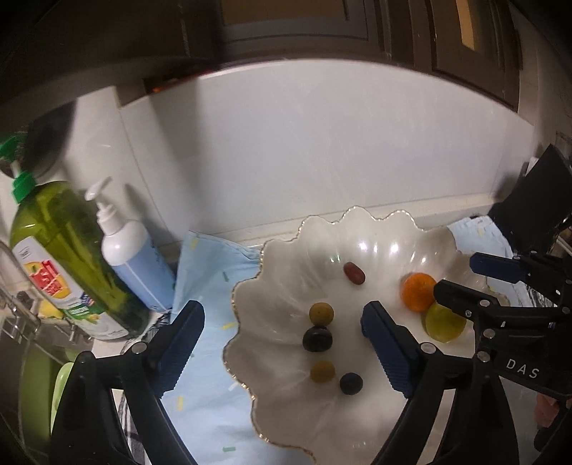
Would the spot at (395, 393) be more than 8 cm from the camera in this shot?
Yes
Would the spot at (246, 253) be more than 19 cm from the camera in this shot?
Yes
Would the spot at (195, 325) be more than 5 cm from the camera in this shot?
Yes
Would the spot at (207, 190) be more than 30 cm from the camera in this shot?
No
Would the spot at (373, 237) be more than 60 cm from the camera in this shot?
No
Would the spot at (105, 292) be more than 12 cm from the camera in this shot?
Yes
